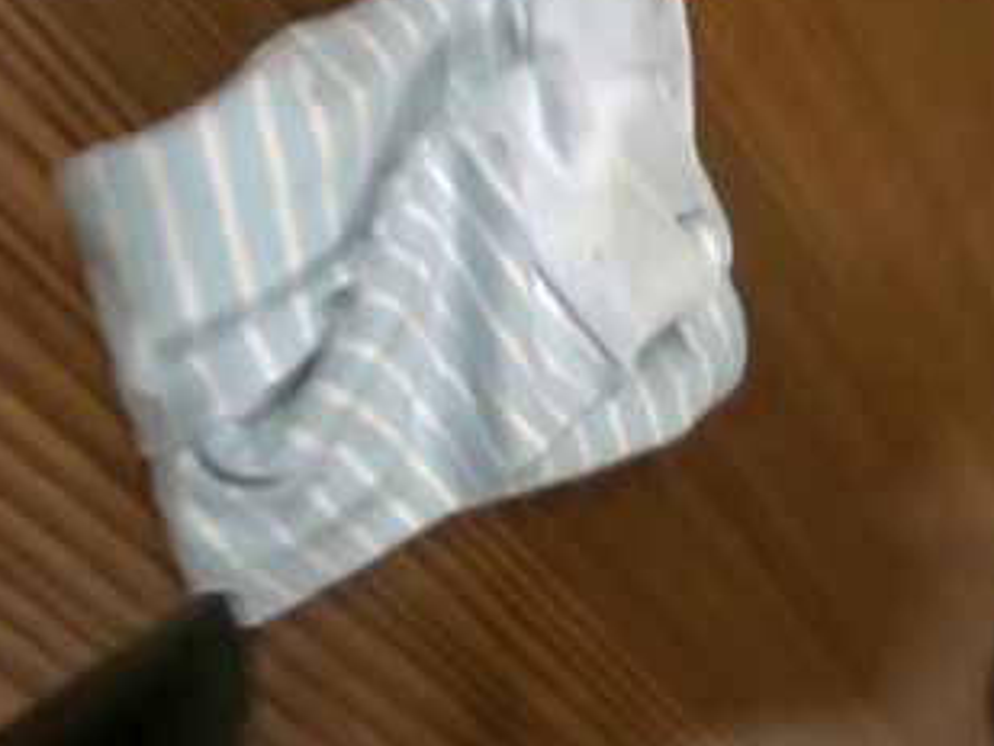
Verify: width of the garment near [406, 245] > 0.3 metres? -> no
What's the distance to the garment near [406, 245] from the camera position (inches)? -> approximately 8.1 inches
